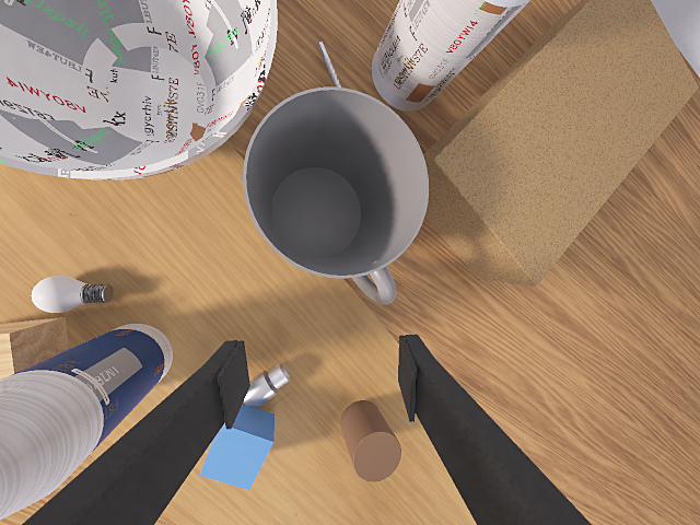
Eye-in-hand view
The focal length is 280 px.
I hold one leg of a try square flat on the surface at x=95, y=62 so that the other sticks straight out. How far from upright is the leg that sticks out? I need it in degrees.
51
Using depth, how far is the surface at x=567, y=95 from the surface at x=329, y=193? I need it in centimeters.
18
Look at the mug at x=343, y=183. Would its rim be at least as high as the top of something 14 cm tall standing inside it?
No.
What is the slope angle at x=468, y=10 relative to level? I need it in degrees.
90
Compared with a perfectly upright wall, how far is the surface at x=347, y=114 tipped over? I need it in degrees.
1
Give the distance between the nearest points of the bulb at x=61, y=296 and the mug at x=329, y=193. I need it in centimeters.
11
